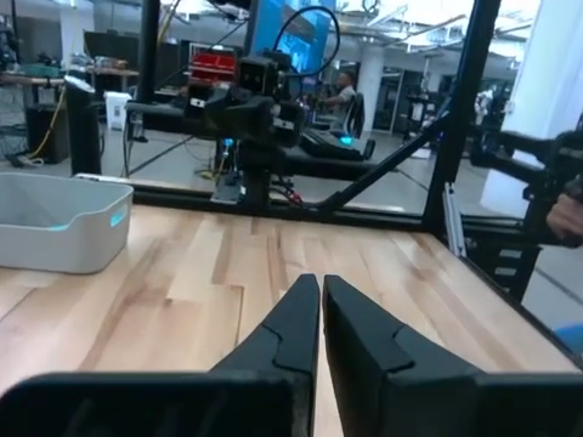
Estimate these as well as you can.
* **camera distance point column 33, row 17 minus point column 152, row 333 (centimeters):** 372
* **camera distance point column 23, row 179 minus point column 207, row 378 (centimeters):** 52
* **range point column 23, row 179 to point column 193, row 266 (centimeters):** 28
* **Euclidean distance point column 277, row 112 to point column 33, row 17 (centimeters):** 489
